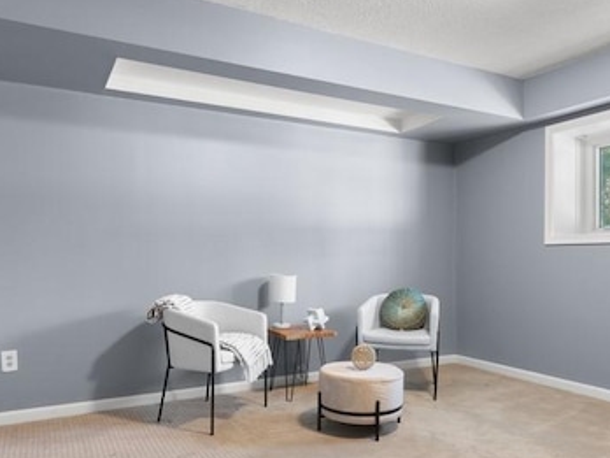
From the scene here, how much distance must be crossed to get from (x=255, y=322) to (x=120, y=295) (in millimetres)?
962

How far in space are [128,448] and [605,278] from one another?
3.47 metres

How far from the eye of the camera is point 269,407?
358 cm

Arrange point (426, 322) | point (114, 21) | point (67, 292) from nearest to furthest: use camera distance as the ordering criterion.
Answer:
point (114, 21)
point (67, 292)
point (426, 322)

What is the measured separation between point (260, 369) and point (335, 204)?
67.3 inches

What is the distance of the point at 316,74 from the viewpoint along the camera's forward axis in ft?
10.9

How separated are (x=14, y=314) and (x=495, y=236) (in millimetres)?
3893

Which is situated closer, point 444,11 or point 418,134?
point 444,11

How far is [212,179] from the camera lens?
401cm

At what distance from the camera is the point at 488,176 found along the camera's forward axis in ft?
15.9

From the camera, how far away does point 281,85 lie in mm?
3394

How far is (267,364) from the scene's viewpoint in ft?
11.3

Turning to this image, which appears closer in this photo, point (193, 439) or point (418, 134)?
point (193, 439)

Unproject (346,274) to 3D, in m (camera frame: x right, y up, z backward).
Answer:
(0.36, -0.41, -4.54)

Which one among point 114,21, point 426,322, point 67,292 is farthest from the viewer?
point 426,322

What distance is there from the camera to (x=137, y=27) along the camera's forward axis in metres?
2.81

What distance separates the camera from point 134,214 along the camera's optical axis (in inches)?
147

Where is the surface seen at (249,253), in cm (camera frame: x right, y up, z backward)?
(-44, -20, -413)

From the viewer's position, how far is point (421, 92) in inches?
147

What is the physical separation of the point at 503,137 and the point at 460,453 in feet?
9.78

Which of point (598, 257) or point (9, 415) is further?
point (598, 257)

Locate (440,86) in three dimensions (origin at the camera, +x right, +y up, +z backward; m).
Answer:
(0.98, 1.02, -3.83)

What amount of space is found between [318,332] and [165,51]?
6.92 feet
